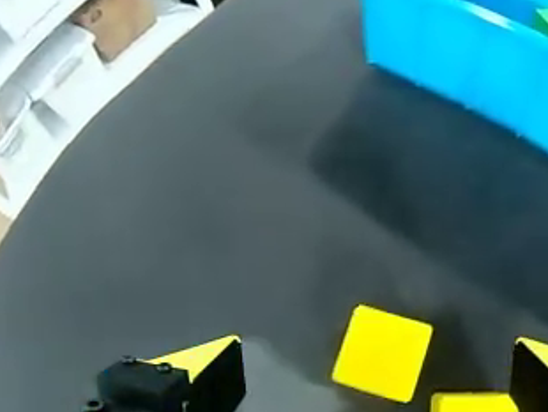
In the real scene, the spot at x=494, y=366 and the table at x=235, y=183 are separated by 16.4 centimetres, point to point.
In the real scene, the spot at x=142, y=25 and the spot at x=273, y=315 are separated by 150.8 centimetres, point to point.
In the real scene, the spot at x=458, y=140 and the spot at x=197, y=165 are separated by 15.6 centimetres, point to point.
In the real scene, the spot at x=205, y=349 and the spot at x=144, y=62 are separated by 139.8 centimetres, point to point.
The depth of the spot at x=458, y=140 exceeds that of the spot at x=494, y=366 by 5.5 centimetres.
Measured from the camera, the table at x=235, y=183 is 21.3 centimetres away.
